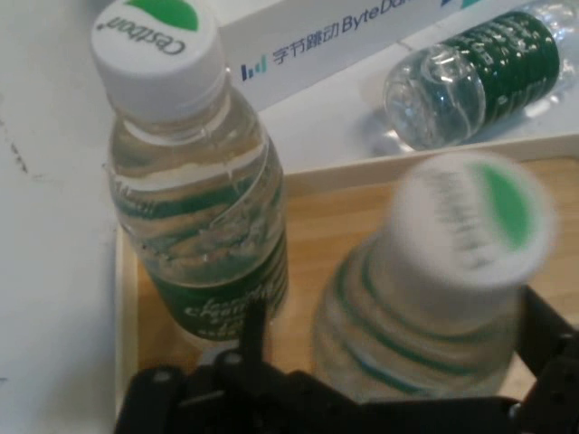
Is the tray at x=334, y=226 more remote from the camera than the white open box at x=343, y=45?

no

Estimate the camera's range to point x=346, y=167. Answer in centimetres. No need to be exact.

33cm

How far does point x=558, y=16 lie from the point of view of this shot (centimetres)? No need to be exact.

36cm

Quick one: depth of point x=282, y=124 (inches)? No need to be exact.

15in

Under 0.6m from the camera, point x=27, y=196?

yes

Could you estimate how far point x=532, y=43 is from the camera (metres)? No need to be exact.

0.34m

